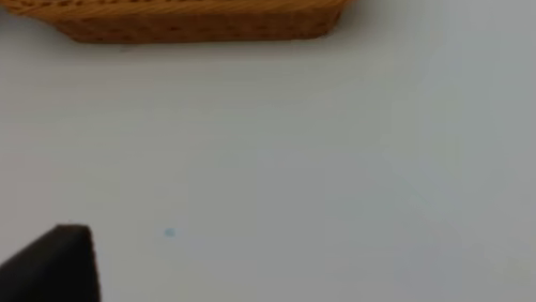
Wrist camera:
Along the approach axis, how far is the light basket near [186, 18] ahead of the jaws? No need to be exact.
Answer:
41 centimetres
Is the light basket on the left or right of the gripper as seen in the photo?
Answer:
Left
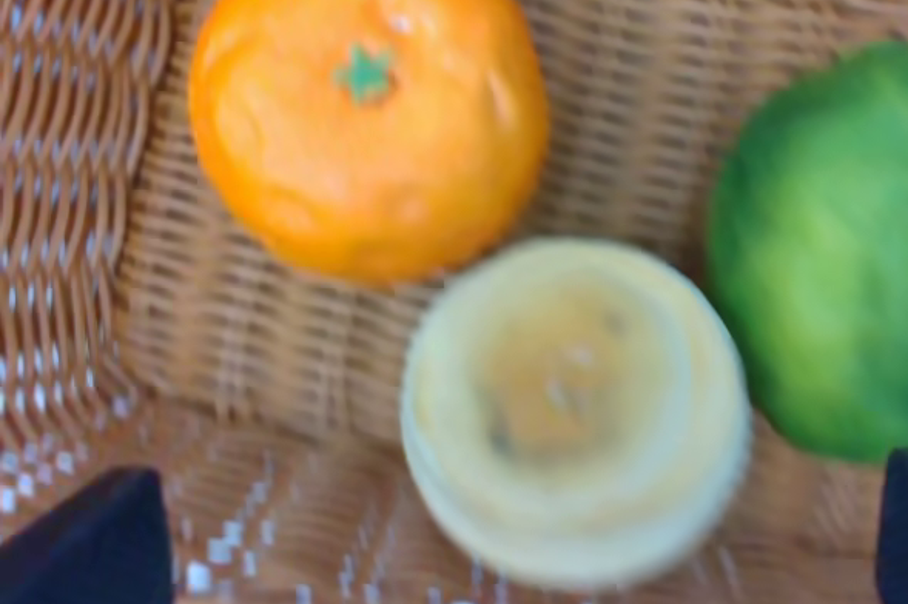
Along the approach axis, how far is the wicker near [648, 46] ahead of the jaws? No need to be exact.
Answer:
13 centimetres
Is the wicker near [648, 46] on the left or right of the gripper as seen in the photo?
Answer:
Right
